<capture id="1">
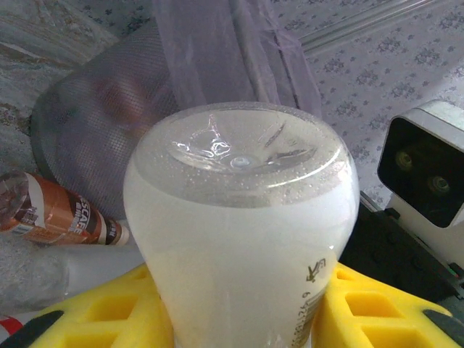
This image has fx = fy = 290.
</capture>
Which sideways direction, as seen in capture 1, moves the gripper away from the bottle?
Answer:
right
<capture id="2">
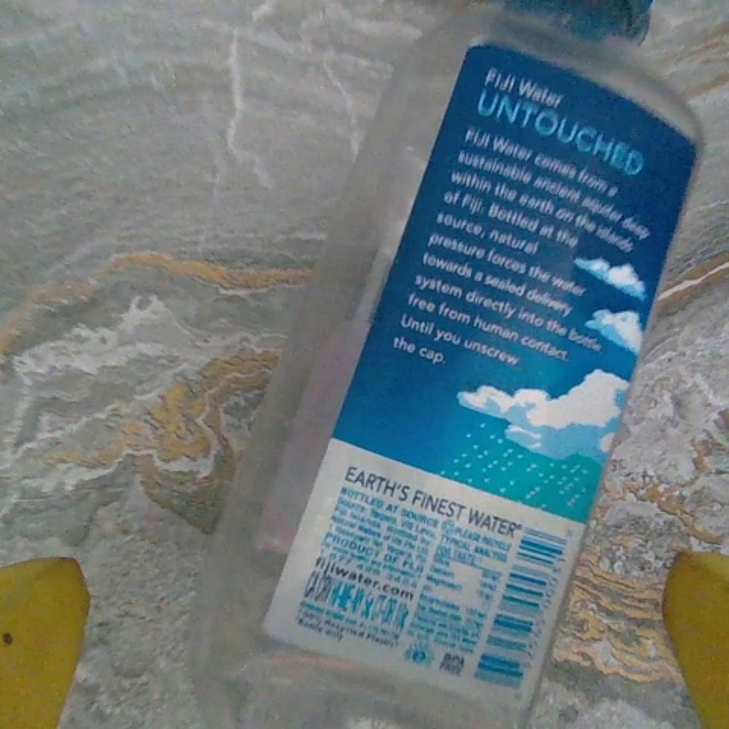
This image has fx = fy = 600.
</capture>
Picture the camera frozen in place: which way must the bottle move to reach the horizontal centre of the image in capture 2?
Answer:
left
